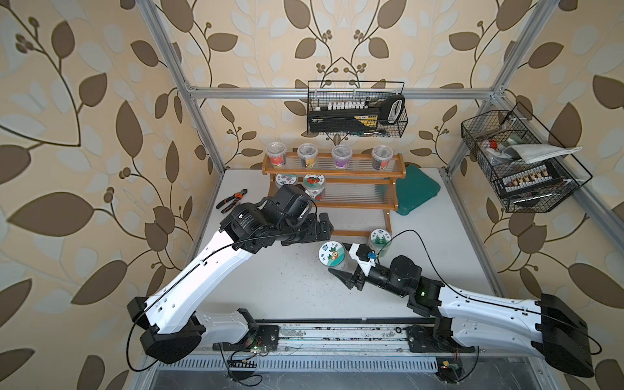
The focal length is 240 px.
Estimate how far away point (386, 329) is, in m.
0.782
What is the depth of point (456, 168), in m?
1.213
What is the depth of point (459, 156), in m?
1.181
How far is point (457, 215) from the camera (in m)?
1.056
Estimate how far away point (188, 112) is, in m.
0.982
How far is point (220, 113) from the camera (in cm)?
102.6
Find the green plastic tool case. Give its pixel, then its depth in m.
(414, 189), 0.764 m
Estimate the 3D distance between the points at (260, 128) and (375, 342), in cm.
93.7
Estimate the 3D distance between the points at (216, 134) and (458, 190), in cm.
121.6
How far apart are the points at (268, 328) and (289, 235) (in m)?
0.440
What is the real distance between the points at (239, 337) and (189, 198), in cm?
61.6
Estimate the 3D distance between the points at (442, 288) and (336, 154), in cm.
48.5
